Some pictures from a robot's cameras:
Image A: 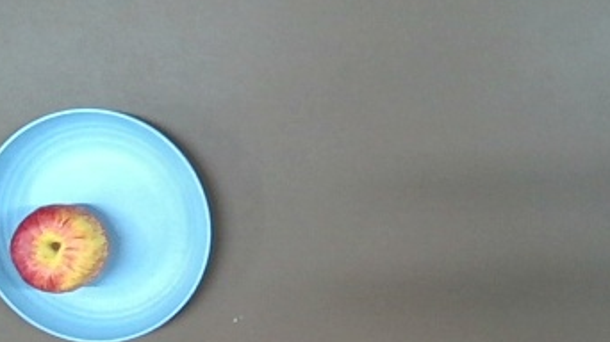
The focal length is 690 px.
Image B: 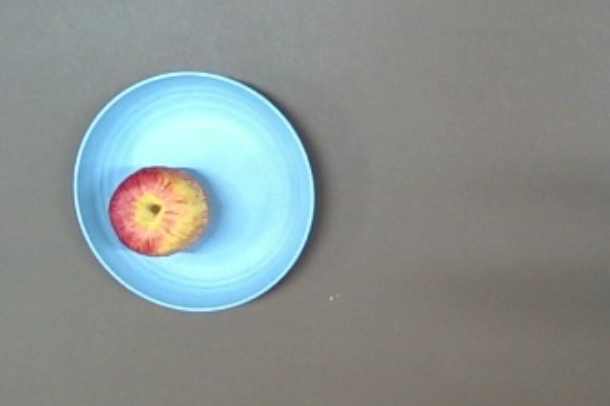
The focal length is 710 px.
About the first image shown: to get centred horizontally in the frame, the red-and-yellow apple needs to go right.
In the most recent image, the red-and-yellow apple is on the left.
